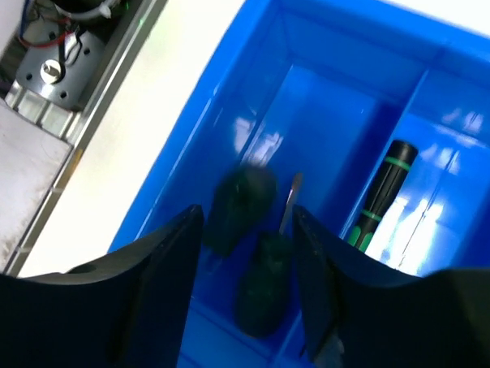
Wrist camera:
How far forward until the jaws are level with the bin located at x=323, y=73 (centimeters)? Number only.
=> 10.9
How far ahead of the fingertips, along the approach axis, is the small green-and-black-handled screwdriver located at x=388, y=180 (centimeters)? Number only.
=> 3.4
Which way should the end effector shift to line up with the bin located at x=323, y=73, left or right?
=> right
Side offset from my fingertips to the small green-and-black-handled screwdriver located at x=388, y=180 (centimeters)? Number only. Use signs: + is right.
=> 8.0
